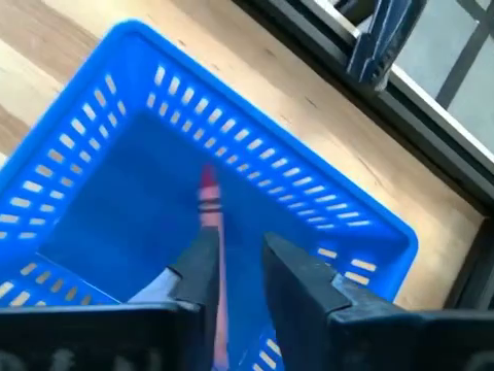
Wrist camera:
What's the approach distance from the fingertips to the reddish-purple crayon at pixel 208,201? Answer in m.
0.063
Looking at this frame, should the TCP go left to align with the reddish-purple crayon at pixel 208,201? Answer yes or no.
yes
